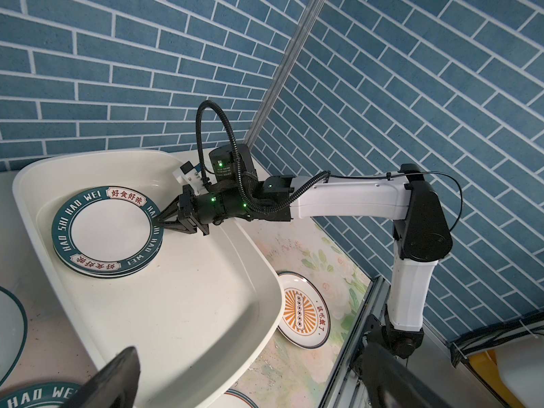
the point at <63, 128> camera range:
46 centimeters
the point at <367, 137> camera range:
80 centimeters
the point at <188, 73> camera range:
60 centimeters
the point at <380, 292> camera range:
78 centimeters
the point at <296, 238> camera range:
75 centimeters
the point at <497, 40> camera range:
62 centimeters
